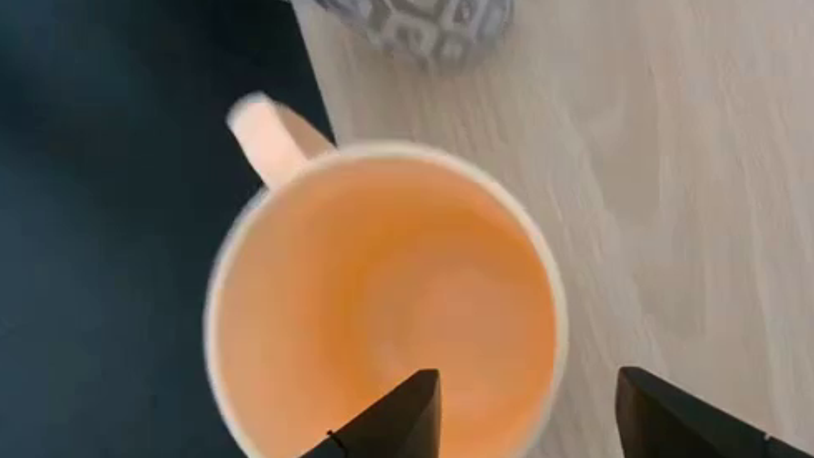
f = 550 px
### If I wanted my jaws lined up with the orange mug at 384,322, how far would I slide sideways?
Estimate: 0.042m to the left.

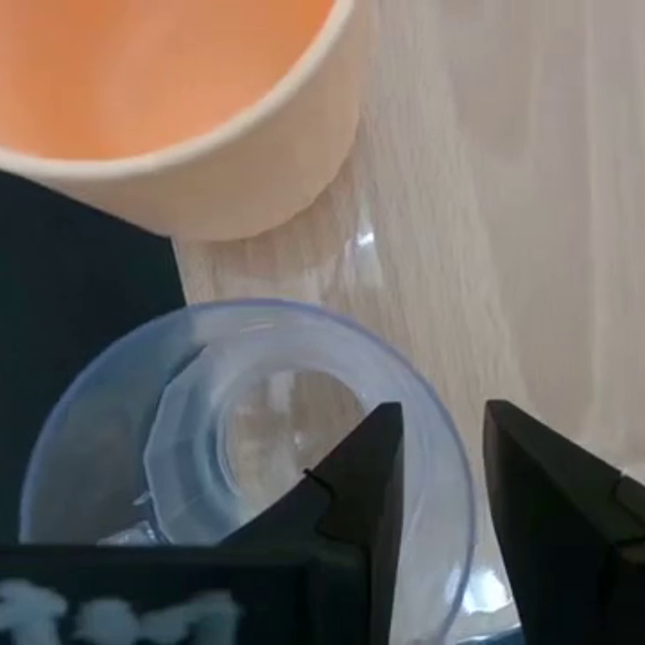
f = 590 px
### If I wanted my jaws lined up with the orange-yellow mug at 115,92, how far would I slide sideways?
Estimate: 0.088m to the left.

